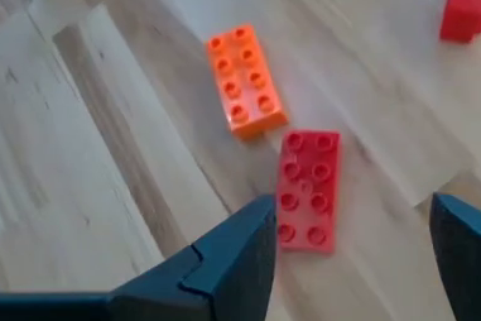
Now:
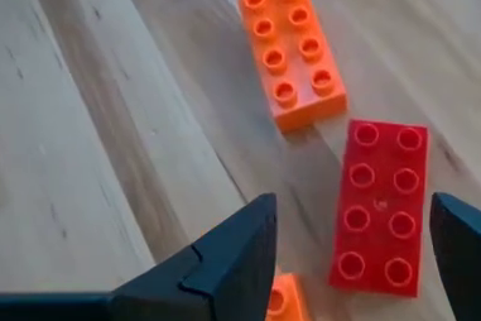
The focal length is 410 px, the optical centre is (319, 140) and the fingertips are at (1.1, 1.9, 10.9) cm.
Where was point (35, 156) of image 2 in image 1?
[64, 168]
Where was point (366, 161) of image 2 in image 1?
[293, 159]
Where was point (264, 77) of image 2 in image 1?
[224, 101]
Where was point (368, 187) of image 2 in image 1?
[294, 177]
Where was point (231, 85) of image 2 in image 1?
[203, 106]
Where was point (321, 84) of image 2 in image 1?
[263, 104]
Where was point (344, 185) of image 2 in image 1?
[279, 176]
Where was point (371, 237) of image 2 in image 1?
[297, 212]
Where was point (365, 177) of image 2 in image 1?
[293, 170]
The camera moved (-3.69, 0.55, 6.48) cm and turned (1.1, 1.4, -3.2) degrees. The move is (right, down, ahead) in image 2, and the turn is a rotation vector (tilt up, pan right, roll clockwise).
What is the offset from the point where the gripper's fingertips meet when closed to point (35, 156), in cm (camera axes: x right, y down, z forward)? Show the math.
Match in image 1: (64, 168)
Lens distortion: small
With the camera's turn undone = (64, 168) rotated by (-1.1, -1.4, 3.2) degrees = (48, 162)
Shift in x = 48 - 35 = 13 px
Pixels from centre = 48 - 319 = -271 px
Depth = (focal length * move right - pixels from centre * move ahead) / shift = (410 * (-3.69) - (-271) * 6.48) / 13 = (-1512.9 - (-1756.08)) / 13 = 243.18 / 13 = 18.7 cm
Right of the camera = (x - centre x) * depth / focal length = (35 - 319) * 18.7 / 410 = -13.0 cm
Down from the camera = (y - centre y) * depth / focal length = (156 - 140) * 18.7 / 410 = 0.7 cm
From the fingertips = (right, down, depth) - fingertips = (-13.0, 0.7, 18.7) - (1.1, 1.9, 10.9) = (-14.1, -1.2, 7.8) cm
If I closed now, would that point be between the fingertips? no
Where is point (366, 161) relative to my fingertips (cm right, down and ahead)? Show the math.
Match in image 1: (293, 159)
Lens distortion: small
With the camera's turn undone = (293, 159) rotated by (-1.1, -1.4, 3.2) degrees = (282, 165)
Shift in x = 282 - 366 = -84 px
Pixels from centre = 282 - 319 = -37 px
Depth = (focal length * move right - pixels from centre * move ahead) / shift = (410 * (-3.69) - (-37) * 6.48) / (-84) = (-1512.9 - (-239.76)) / (-84) = -1273.14 / (-84) = 15.2 cm
Right of the camera = (x - centre x) * depth / focal length = (366 - 319) * 15.2 / 410 = 1.7 cm
Down from the camera = (y - centre y) * depth / focal length = (161 - 140) * 15.2 / 410 = 0.8 cm
From the fingertips = (right, down, depth) - fingertips = (1.7, 0.8, 15.2) - (1.1, 1.9, 10.9) = (0.6, -1.1, 4.3) cm
If I closed now, would that point be between the fingertips? no
